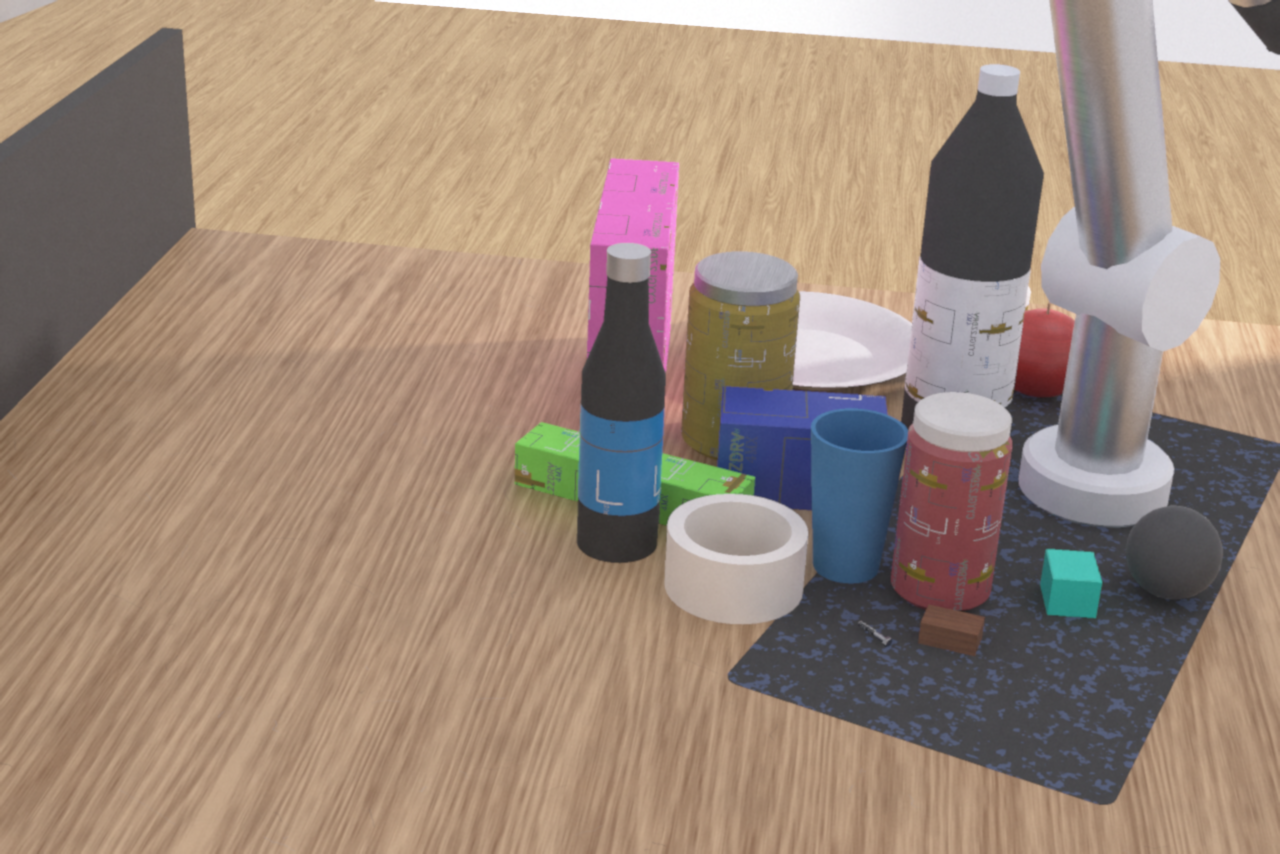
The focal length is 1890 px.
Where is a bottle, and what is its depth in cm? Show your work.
Position in the image: (976, 251)
Edge pixels: (921, 243), (1031, 256)
Size in the image = sqrt((1031 - 921)^2 + (256 - 243)^2) = 111 px
Actual size: about 8.6 cm
Distance from the camera = focal length * actual size / size in the image = 1890 * 8.6 / 111 = 146.4 cm
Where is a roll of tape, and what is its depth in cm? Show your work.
Position in the image: (730, 576)
Edge pixels: (666, 555), (804, 562)
Size in the image = sqrt((804 - 666)^2 + (562 - 555)^2) = 138 px
Actual size: about 9.6 cm
Distance from the camera = focal length * actual size / size in the image = 1890 * 9.6 / 138 = 131.5 cm
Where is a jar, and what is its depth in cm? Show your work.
Position in the image: (736, 337)
Edge pixels: (686, 352), (794, 360)
Size in the image = sqrt((794 - 686)^2 + (360 - 352)^2) = 108 px
Actual size: about 8.6 cm
Distance from the camera = focal length * actual size / size in the image = 1890 * 8.6 / 108 = 150.5 cm
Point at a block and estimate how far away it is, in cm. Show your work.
Position in the image: (1070, 583)
Edge pixels: (1068, 615), (1073, 551)
Size in the image = sqrt((1073 - 1068)^2 + (615 - 551)^2) = 64 px
Actual size: about 4.6 cm
Distance from the camera = focal length * actual size / size in the image = 1890 * 4.6 / 64 = 135.8 cm
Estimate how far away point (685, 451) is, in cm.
153.2
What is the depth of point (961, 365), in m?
1.504
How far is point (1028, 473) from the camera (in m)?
1.472
